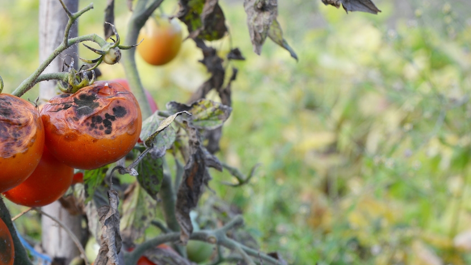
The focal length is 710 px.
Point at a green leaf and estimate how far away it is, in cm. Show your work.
Location: (203, 113)
Edges: (166, 108), (229, 116)
Span in the image = √((229 − 166)² + (116 − 108)²) = 64 px
Actual span ≈ 4.4 cm
Depth = focal length × actual span / span in the image = 710 × 4.4 / 64 = 48.8 cm
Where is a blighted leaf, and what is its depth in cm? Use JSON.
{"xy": [109, 264], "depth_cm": 44.8}
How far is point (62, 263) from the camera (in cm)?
62.0
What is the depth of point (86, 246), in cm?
63.4
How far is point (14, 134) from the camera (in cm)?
37.6
